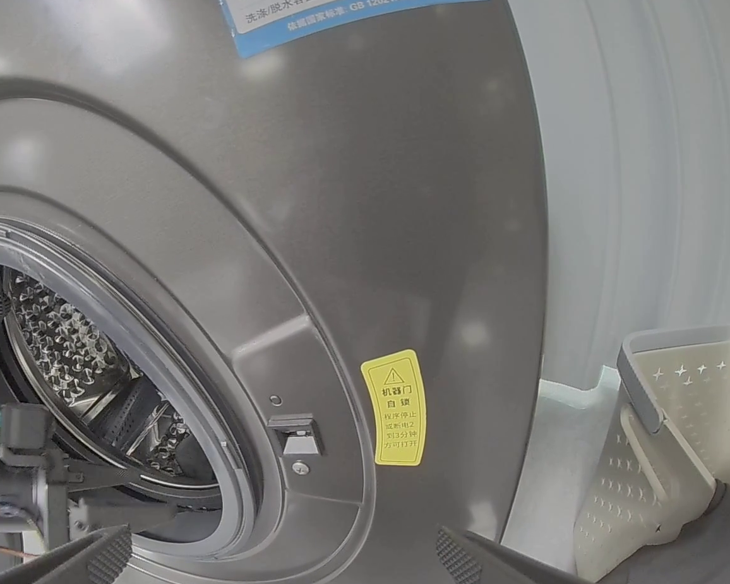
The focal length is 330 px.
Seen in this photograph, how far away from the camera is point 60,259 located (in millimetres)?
104

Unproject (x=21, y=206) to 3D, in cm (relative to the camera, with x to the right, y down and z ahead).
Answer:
(-14.9, -5.0, 9.8)

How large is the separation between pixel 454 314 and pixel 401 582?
0.646 ft

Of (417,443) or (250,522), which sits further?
(250,522)

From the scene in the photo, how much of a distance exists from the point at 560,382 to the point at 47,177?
948 mm

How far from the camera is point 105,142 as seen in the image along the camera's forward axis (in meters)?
0.086

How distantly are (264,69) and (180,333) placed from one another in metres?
0.101

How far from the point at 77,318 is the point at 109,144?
19.99 inches

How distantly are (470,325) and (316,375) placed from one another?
0.056 meters

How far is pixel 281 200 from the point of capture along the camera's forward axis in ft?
0.305

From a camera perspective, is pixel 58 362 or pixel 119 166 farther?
pixel 58 362

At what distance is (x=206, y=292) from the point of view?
0.360ft

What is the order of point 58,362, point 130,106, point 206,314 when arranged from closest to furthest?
point 130,106, point 206,314, point 58,362

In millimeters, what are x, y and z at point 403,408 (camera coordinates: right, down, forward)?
(15, 42, 116)

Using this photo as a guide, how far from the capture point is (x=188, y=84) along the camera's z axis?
0.080 meters

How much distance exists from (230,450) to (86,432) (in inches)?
12.38

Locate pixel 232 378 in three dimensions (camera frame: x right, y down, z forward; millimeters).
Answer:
(-55, 35, 126)

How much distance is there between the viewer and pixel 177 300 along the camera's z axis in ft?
0.372

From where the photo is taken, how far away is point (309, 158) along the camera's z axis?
0.088 metres

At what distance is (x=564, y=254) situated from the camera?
673 mm

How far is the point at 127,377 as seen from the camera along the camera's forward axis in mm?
475

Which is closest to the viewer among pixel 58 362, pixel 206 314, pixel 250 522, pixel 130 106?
pixel 130 106
